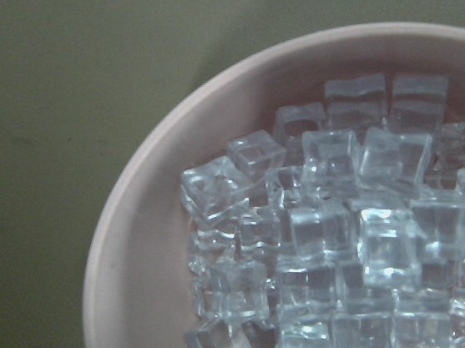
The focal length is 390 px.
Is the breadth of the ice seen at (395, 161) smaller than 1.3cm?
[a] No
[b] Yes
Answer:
[a]
